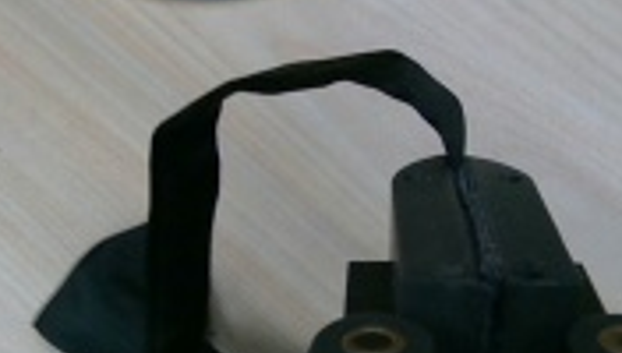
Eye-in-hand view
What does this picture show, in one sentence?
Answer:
A black strap-like strip of material loops up from a black gripper above a pale surface with a wood-grain look.
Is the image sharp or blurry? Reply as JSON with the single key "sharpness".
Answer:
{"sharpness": "blurry"}
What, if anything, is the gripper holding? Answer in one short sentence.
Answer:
The gripper is holding the end of a black, fabric-like strip.
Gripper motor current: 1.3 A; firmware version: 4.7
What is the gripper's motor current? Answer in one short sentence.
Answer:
The gripper's motor current is 1.3 A.
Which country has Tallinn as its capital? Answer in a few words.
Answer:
Estonia
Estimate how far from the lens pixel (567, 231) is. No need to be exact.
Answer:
roughly 8 inches
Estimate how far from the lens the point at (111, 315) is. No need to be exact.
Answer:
roughly 8 inches
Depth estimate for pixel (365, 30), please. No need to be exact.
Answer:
roughly 9 inches
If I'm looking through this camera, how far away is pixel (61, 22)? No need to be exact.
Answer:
roughly 10 inches
